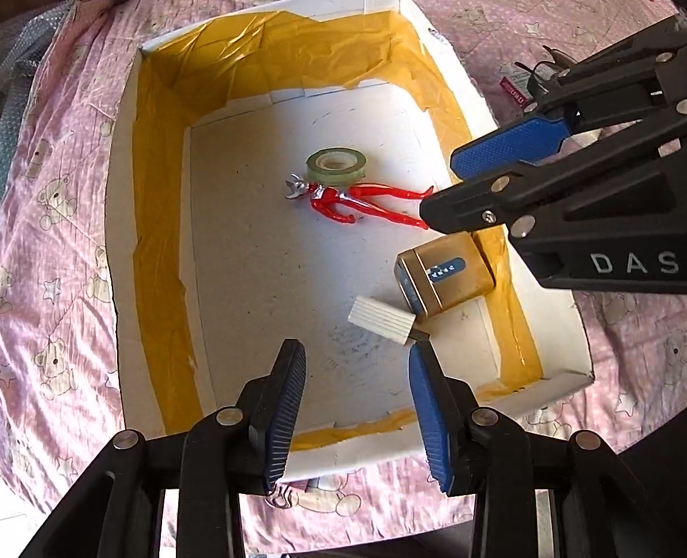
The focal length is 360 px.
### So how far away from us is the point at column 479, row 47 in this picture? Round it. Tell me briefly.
The range from the camera to the point at column 479, row 47 is 0.31 m.

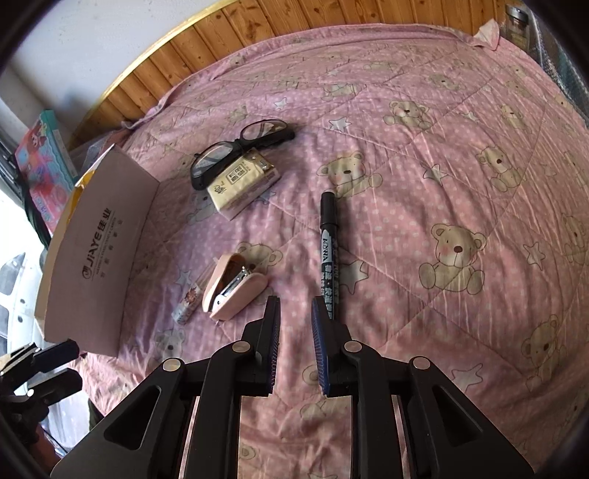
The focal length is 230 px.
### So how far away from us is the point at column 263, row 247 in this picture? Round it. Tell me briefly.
The range from the camera to the point at column 263, row 247 is 0.20 m.

